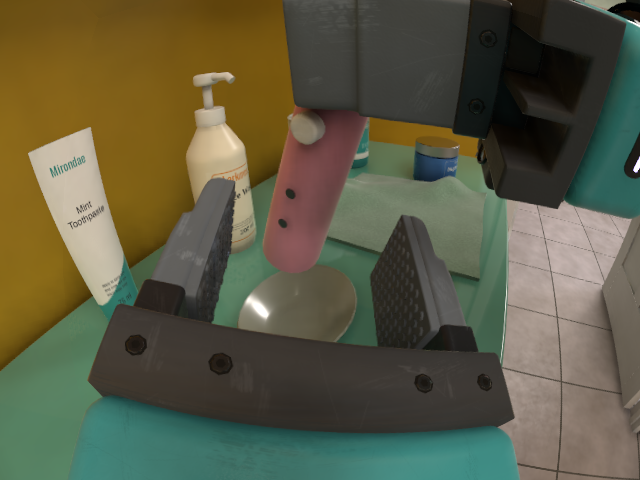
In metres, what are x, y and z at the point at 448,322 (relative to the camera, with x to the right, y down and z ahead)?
(0.037, 0.024, 0.088)

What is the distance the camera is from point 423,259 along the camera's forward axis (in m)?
0.11

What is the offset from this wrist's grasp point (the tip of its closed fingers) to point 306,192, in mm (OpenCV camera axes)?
(-2, -17, 6)

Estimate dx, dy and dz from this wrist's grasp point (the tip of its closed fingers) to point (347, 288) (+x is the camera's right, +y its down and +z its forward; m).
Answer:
(0.024, 0.038, 0.108)

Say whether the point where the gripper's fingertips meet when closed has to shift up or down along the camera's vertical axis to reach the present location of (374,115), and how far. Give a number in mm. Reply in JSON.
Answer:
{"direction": "up", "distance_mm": 34}

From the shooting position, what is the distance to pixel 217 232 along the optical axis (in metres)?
0.10

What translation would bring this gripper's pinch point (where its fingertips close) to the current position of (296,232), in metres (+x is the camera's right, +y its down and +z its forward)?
(-0.008, -0.001, 0.026)

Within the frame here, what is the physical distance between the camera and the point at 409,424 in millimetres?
57

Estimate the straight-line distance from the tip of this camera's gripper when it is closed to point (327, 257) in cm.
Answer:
17.6

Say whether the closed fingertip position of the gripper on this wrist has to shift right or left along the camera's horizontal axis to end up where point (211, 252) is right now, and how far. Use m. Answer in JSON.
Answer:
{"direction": "left", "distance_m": 0.027}

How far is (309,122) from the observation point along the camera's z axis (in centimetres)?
10.7

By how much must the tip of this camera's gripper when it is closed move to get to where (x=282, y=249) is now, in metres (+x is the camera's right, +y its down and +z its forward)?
(-0.016, 0.008, 0.039)

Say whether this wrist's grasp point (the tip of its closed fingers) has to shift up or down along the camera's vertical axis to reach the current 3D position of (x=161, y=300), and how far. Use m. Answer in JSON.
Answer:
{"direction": "down", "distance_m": 0.017}

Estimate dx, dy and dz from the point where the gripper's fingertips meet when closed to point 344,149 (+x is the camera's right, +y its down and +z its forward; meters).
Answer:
(0.013, -0.032, -0.010)

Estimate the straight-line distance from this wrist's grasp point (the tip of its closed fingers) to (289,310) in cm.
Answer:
12.6

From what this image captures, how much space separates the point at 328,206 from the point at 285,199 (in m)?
0.02

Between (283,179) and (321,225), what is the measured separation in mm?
31

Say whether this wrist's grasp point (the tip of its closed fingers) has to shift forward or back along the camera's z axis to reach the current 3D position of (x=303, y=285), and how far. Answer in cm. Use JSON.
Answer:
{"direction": "forward", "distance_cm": 12.5}

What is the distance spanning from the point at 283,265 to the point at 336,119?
0.09 meters

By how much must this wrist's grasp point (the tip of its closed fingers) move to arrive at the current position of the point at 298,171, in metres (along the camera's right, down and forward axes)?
(-0.005, -0.025, -0.001)
